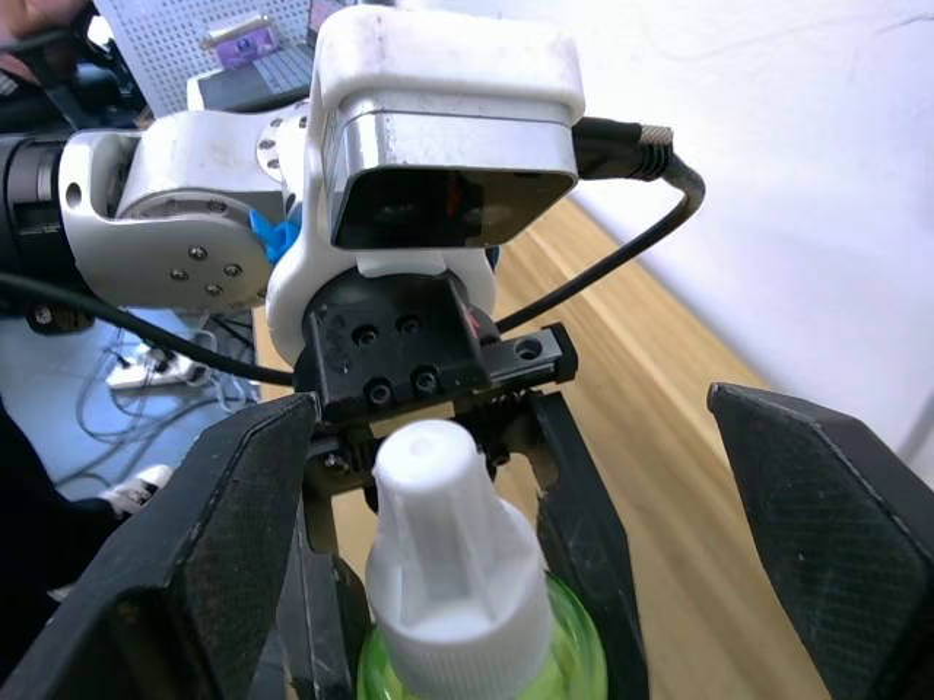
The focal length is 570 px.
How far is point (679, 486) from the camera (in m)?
0.316
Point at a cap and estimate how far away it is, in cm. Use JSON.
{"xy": [440, 538], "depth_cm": 8.8}
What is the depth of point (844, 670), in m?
0.068
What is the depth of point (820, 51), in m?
0.240
